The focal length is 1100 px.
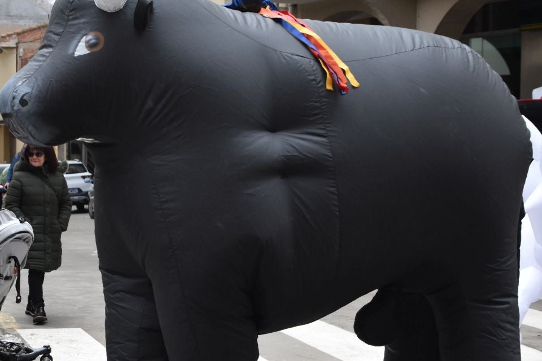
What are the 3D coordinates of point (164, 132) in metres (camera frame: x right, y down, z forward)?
(-0.47, -0.21, 4.88)

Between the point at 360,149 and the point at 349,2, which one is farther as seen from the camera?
the point at 349,2

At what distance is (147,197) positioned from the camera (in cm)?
489

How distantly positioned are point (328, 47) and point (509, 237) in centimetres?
137

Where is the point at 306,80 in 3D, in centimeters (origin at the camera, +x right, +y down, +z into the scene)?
(16, -45, 504)

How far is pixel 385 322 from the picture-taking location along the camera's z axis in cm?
574

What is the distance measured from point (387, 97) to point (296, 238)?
0.83 meters

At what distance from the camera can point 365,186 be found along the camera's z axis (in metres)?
5.11

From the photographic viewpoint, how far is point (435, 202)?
5301 millimetres

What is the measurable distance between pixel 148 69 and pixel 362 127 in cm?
103

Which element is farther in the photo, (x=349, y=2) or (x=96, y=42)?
(x=349, y=2)

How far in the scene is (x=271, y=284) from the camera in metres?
4.96

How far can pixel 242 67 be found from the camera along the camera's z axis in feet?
16.2

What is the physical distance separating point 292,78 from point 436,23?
41.2 ft

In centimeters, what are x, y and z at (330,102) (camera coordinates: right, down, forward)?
(27, -36, 507)

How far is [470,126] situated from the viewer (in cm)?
539

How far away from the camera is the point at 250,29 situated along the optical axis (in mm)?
5076

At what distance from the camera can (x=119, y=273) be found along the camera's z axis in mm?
5311

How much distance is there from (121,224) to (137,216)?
15cm

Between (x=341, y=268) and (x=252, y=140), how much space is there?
2.48 ft

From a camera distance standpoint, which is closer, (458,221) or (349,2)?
(458,221)
